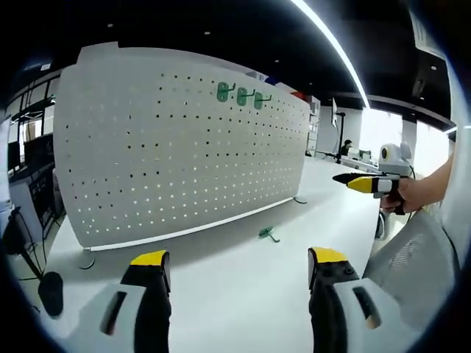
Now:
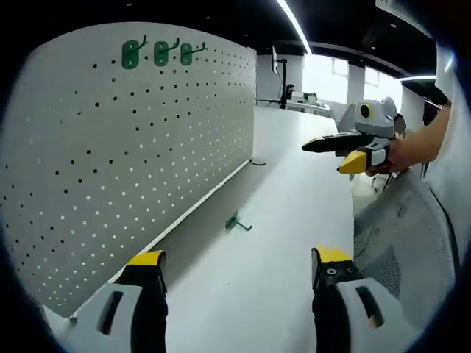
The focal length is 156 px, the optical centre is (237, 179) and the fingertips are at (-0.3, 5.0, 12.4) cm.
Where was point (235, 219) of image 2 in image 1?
[268, 232]
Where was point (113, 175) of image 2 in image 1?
[180, 166]
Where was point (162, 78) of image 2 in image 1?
[240, 114]
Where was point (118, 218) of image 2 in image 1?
[171, 197]
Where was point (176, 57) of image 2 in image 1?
[252, 102]
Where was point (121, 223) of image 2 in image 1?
[171, 202]
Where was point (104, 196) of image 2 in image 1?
[168, 177]
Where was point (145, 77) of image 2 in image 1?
[229, 110]
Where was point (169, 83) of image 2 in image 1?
[244, 119]
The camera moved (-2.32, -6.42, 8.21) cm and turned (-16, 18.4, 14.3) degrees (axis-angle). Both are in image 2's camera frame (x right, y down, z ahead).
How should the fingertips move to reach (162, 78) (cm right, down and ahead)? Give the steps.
In image 1: (240, 114)
Lens distortion: too large to triangulate
Depth ≈ 17.5 cm
Right of the camera ≈ -11.1 cm
Down from the camera ≈ -15.0 cm
Offset = (right, down, depth) − fingertips = (-11.1, -15.0, 17.5) − (-0.3, 5.0, 12.4) = (-10.8, -20.0, 5.1) cm
Between the fingers? no
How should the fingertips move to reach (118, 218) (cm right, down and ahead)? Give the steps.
In image 1: (171, 197)
Lens distortion: too large to triangulate
Depth ≈ 17.7 cm
Right of the camera ≈ -17.8 cm
Down from the camera ≈ 5.7 cm
Offset = (right, down, depth) − fingertips = (-17.8, 5.7, 17.7) − (-0.3, 5.0, 12.4) = (-17.5, 0.7, 5.3) cm
Between the fingers? no
